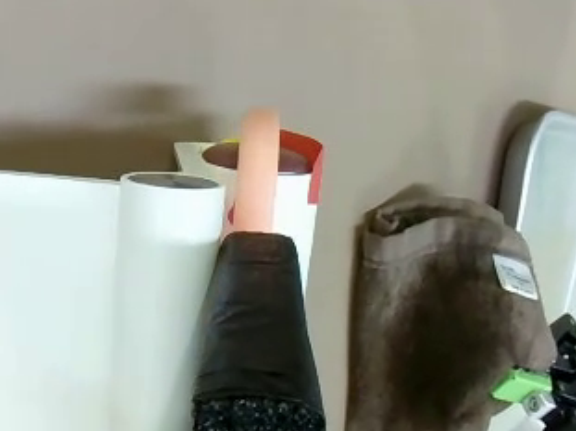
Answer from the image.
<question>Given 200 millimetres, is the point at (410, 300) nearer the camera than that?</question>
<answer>no</answer>
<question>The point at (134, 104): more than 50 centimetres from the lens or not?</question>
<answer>no</answer>
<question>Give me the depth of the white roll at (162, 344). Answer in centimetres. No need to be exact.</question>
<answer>16</answer>
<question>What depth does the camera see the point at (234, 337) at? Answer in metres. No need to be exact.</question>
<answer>0.12</answer>
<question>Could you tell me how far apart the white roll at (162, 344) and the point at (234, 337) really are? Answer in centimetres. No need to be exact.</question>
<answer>5</answer>
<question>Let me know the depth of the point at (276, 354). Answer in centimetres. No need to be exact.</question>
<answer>11</answer>
